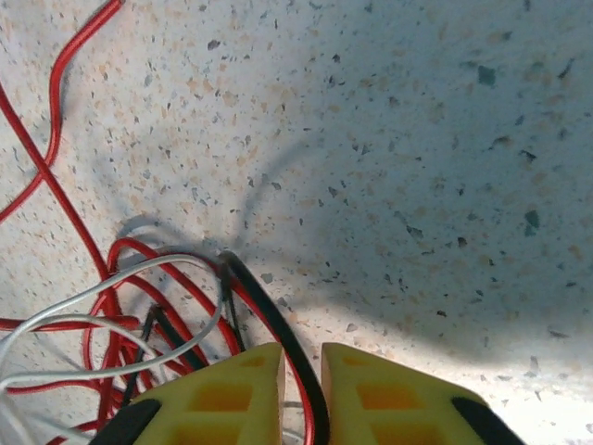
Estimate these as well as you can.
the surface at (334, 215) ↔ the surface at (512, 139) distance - 4 centimetres.
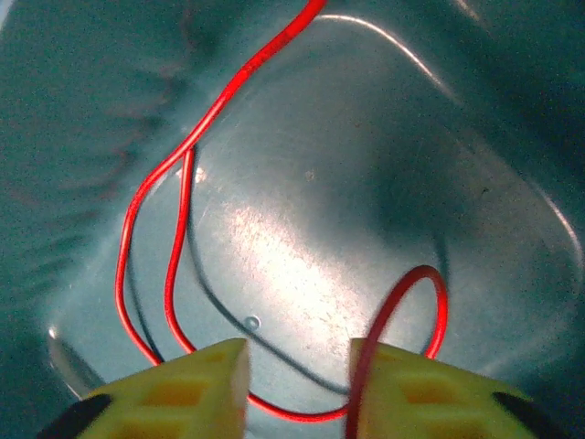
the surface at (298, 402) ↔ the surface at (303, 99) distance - 12 centimetres.
